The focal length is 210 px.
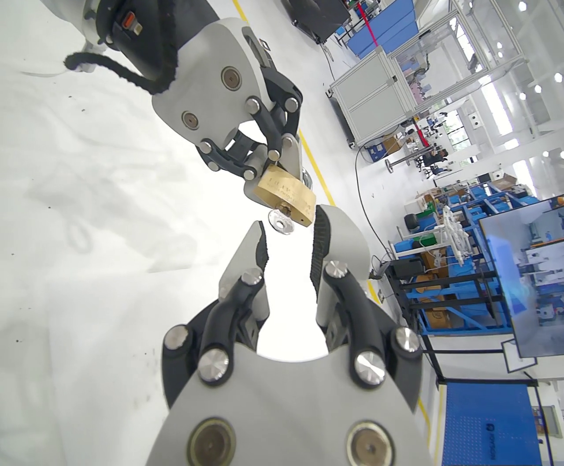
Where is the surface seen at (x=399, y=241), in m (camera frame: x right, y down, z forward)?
(1.838, 0.279, 3.242)

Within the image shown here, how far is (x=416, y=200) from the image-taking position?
4052 millimetres

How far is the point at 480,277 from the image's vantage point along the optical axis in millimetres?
1736

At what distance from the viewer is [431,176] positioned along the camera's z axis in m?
6.268

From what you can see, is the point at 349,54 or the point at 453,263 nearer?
the point at 453,263

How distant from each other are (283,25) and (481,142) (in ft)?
19.271

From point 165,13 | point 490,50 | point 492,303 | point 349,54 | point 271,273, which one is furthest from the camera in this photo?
point 349,54

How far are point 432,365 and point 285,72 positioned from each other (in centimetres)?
407.3

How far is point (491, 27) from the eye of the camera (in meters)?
1.915

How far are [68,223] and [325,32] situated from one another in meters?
4.474

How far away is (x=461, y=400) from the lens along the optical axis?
2.264 metres

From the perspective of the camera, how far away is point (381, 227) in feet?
9.421

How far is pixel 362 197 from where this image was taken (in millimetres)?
2693

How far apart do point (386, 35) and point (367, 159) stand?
4.566 meters

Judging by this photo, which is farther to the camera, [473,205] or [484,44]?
[473,205]

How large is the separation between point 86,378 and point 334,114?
331.2 cm

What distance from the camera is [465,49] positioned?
210.3 centimetres

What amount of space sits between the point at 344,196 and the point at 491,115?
231.87 inches

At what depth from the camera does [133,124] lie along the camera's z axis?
0.302m

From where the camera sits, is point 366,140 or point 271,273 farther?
point 366,140

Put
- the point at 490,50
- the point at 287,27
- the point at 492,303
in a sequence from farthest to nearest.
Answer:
the point at 287,27, the point at 490,50, the point at 492,303

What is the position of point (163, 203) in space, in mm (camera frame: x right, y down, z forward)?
(-178, -31, 305)

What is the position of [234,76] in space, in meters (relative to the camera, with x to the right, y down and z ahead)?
(-0.027, -0.080, 0.110)
